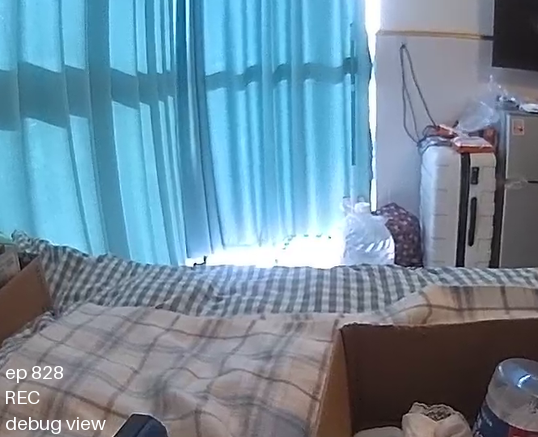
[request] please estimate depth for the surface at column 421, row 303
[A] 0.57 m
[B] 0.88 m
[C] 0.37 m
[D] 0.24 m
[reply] [A] 0.57 m
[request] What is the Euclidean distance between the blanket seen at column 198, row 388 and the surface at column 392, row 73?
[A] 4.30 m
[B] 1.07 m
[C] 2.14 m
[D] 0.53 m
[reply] [C] 2.14 m
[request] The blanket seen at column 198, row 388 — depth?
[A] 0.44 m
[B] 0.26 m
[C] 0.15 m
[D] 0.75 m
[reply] [A] 0.44 m
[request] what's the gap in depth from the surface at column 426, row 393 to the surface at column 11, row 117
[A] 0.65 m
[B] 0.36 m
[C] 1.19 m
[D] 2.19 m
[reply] [A] 0.65 m
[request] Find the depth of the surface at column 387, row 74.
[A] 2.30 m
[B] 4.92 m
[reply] [A] 2.30 m
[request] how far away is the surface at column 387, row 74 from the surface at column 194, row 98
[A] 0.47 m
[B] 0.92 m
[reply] [B] 0.92 m
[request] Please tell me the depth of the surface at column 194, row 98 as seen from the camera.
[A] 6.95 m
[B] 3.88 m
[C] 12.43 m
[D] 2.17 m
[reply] [D] 2.17 m
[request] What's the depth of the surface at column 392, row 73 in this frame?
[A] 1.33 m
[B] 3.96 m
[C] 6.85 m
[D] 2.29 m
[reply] [D] 2.29 m
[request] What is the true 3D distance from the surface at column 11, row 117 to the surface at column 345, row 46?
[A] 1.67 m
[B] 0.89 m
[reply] [A] 1.67 m
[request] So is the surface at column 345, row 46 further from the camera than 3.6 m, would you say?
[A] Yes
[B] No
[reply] [B] No
